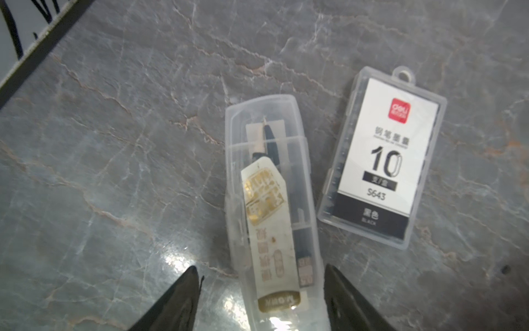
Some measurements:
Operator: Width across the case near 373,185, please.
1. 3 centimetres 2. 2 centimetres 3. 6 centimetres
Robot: 3. 6 centimetres
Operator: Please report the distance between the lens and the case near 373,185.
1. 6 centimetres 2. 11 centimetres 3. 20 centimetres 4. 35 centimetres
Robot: 2. 11 centimetres
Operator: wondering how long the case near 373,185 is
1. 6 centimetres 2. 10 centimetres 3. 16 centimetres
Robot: 2. 10 centimetres
